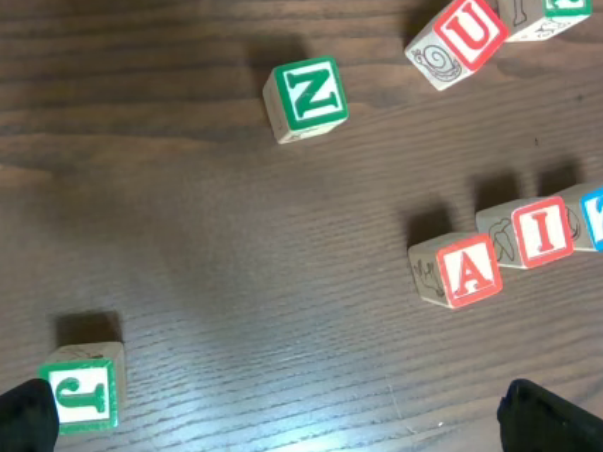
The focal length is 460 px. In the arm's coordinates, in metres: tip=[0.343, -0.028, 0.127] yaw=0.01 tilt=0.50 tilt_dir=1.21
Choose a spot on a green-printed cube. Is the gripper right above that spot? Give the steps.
Green-printed cube: pixel (84, 372)
Going straight down, the gripper lands at: (220, 314)
Offset right in the image ≈ -0.058 m
Offset up in the image ≈ -0.019 m
Image right, in the arm's axes = (cos(yaw), sin(yaw)) = (cos(0.01), sin(0.01)) = (1.000, 0.010)
Image up, in the arm's axes = (-sin(yaw), cos(yaw)) = (-0.010, 1.000)
Move = offset right × image right + offset up × image up = -0.058 × (1.000, 0.010) + (-0.019) × (-0.010, 1.000) = (-0.058, -0.020) m
Goal = tip + move = (0.343, -0.028) + (-0.058, -0.020) = (0.285, -0.048) m
Distance to move = √((-0.058)² + (-0.020)²) = 0.061 m
Lined up (within 0.02 m)? 0.061 ≥ 0.02, so no
